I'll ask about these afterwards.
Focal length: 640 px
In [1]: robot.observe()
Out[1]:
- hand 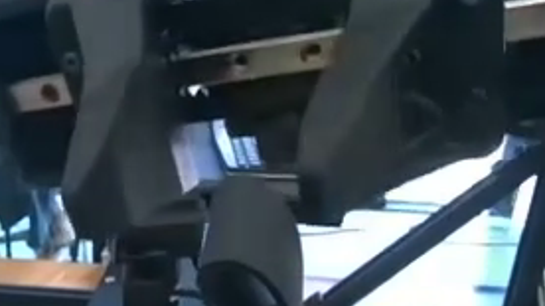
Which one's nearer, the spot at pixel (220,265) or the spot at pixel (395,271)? The spot at pixel (220,265)
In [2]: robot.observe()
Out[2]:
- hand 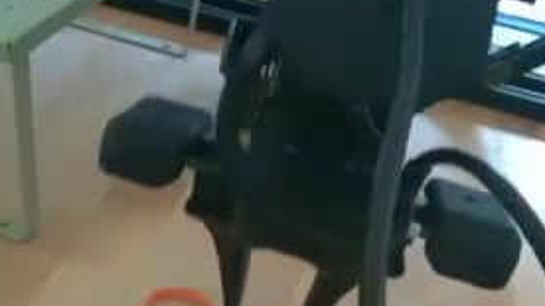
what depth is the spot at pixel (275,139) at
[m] 0.23m
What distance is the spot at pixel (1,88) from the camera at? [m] 0.52m
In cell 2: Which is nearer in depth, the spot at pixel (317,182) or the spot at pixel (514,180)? The spot at pixel (317,182)
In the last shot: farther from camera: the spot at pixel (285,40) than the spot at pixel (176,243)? No
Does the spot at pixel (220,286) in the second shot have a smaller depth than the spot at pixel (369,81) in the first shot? No
